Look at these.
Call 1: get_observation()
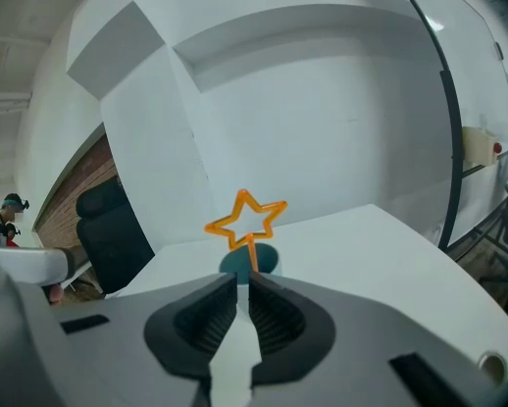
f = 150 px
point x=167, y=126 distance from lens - 397 mm
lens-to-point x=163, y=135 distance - 408 mm
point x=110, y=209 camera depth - 570 mm
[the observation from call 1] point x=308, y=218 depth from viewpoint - 656 mm
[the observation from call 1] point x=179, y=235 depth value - 534 mm
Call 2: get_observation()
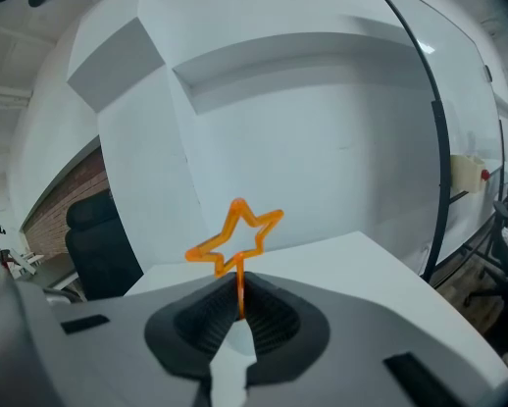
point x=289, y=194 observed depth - 618 mm
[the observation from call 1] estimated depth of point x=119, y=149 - 437 mm
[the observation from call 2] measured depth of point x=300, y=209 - 631 mm
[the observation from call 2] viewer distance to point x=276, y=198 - 624 mm
